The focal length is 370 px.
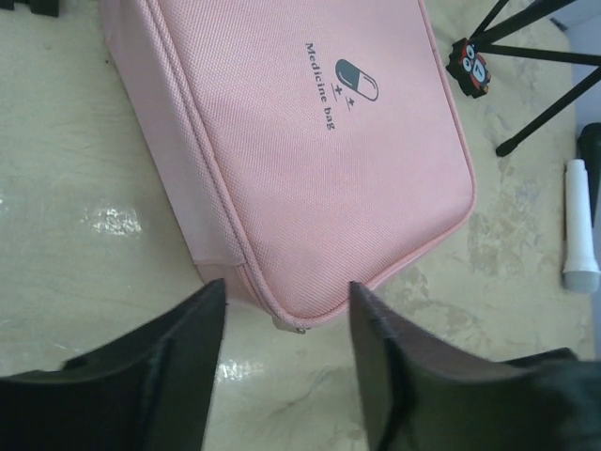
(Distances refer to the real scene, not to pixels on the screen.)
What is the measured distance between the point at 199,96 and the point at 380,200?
124 mm

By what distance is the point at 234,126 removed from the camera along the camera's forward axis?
18.4 centimetres

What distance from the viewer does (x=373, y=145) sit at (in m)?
0.239

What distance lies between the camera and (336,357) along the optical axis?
0.322 m

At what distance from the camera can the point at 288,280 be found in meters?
0.189

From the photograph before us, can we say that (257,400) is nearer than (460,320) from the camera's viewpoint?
Yes

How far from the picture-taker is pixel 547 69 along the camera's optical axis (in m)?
0.661

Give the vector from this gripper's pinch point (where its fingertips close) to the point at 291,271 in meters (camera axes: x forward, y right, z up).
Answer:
(0.042, 0.000, 0.002)

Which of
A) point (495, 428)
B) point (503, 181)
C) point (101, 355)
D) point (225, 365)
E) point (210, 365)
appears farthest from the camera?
point (503, 181)

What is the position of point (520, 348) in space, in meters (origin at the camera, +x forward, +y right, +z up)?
(0.506, 0.299, -0.167)

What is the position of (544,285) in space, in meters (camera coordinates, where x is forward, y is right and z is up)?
(0.565, 0.371, -0.088)

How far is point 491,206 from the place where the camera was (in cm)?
49.9

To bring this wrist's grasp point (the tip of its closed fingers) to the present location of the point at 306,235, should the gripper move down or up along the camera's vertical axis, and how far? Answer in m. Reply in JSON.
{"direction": "up", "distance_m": 0.021}

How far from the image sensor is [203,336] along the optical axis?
0.123m

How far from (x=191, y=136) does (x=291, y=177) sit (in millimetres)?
55

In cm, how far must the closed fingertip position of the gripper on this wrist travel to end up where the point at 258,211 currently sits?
5.1

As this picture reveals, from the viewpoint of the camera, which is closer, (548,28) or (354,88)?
(354,88)

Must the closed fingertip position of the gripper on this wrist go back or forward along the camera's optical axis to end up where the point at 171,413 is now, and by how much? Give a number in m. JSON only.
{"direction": "back", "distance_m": 0.054}

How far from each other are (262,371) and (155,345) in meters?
0.212

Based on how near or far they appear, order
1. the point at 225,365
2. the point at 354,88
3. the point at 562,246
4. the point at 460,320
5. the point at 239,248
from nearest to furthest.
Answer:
1. the point at 239,248
2. the point at 354,88
3. the point at 225,365
4. the point at 460,320
5. the point at 562,246

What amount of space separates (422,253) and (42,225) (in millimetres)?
244

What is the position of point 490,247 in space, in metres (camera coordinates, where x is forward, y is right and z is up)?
(0.487, 0.246, -0.025)

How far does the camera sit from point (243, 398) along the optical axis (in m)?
0.269

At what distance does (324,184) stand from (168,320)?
13.0 cm

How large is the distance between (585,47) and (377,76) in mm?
753

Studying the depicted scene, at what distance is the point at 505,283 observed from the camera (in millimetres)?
500

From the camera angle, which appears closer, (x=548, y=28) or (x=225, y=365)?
(x=225, y=365)
